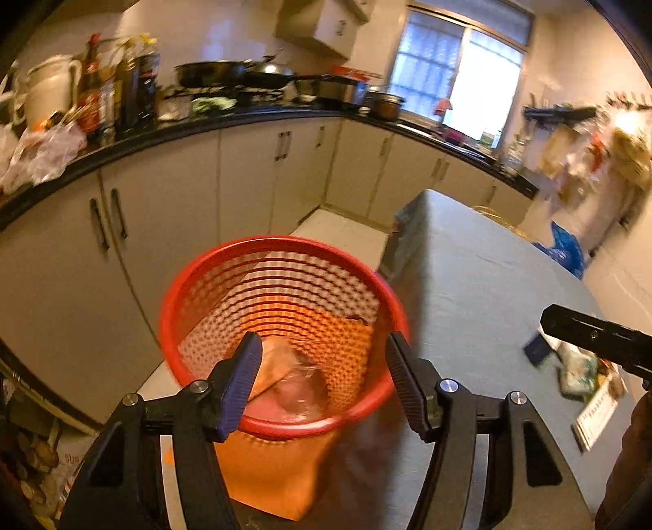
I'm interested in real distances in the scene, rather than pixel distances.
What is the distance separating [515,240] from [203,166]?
2.879 feet

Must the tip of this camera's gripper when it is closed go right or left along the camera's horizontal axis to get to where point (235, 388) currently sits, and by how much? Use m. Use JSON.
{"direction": "left", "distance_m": 0.032}

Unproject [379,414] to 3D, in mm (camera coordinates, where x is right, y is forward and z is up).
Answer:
(48, 186, -123)

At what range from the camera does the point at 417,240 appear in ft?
1.334

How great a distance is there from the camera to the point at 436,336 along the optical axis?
0.214m

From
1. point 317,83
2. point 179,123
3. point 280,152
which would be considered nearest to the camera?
point 179,123

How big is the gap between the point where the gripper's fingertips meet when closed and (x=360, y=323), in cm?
13.9

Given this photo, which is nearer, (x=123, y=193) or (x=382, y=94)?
(x=123, y=193)

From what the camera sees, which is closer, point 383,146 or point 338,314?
point 338,314

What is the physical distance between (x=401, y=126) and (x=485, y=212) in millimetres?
872

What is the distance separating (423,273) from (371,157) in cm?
149.1

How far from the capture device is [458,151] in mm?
1311

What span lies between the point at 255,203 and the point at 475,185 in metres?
1.366

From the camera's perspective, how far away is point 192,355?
0.190m

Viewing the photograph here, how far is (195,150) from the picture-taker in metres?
0.556

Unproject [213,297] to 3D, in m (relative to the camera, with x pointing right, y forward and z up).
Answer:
(-0.117, 0.246, -0.029)

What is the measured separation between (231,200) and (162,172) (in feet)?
1.149

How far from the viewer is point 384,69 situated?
1558 mm

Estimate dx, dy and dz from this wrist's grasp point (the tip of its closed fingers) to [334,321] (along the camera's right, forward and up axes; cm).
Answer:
(1.2, 15.5, -2.4)

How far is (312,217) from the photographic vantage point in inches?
70.04

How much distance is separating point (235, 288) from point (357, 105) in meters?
1.709

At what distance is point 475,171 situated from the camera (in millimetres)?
1319

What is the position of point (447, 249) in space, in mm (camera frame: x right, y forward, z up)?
(190, 353, 32)

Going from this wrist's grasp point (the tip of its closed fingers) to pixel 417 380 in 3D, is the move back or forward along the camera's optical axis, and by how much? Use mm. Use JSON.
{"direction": "back", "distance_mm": 54}

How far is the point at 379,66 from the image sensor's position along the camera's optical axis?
1558 millimetres

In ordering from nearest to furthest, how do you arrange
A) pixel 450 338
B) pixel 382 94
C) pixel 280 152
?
pixel 450 338 → pixel 280 152 → pixel 382 94

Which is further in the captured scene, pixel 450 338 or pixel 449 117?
pixel 449 117
